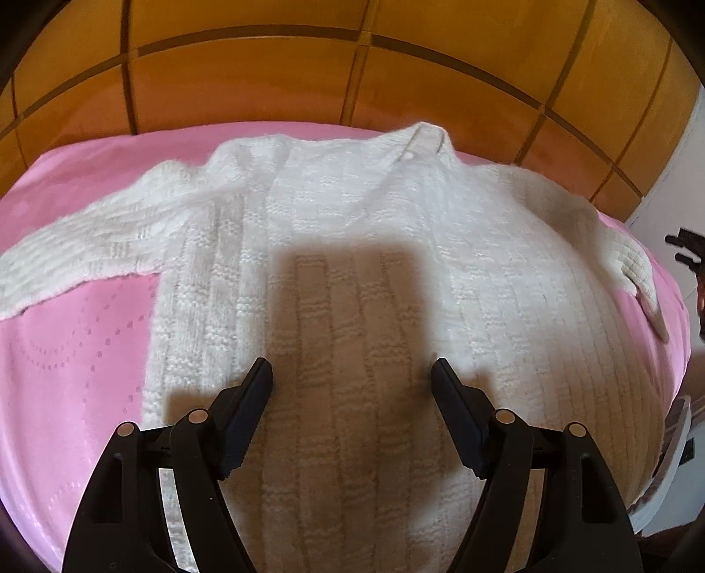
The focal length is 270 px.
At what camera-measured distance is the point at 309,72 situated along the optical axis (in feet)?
0.874

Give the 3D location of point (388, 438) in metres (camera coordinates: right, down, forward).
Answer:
(0.015, 0.060, 0.102)

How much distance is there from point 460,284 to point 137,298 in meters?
0.195

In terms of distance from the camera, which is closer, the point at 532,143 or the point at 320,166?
the point at 320,166

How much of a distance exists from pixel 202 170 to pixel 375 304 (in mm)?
175

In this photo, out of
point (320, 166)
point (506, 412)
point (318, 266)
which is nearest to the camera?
point (506, 412)

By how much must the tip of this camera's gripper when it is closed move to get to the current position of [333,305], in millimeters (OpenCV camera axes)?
(-9, -30, 7)

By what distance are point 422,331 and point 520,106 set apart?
18.53 inches

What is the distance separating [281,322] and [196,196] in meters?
0.122

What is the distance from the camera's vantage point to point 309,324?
13.0 cm

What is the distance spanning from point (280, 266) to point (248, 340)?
0.047 m

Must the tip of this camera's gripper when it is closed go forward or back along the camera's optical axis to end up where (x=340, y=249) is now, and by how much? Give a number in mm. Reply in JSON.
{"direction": "forward", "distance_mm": 30}

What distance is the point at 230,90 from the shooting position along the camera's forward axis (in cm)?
25.8

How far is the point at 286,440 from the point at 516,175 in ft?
1.090

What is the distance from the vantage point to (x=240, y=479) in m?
0.084

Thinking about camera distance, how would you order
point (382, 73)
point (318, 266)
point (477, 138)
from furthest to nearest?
point (477, 138) > point (382, 73) > point (318, 266)

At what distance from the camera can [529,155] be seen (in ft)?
1.337

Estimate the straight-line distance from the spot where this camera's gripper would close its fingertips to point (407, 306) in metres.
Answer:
0.042

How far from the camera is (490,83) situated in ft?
0.948

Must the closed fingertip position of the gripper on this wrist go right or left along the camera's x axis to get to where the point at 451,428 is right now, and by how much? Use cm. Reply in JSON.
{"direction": "right", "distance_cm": 3.7}

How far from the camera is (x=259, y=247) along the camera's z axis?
0.491 feet

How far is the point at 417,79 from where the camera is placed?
291 millimetres

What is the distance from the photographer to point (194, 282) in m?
0.123

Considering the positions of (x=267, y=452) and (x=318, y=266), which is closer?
(x=267, y=452)

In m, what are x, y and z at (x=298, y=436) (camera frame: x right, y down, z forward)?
(-0.022, 0.058, 0.099)

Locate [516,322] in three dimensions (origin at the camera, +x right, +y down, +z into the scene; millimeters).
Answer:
(100, 17, 143)

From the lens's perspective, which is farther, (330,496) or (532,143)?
(532,143)
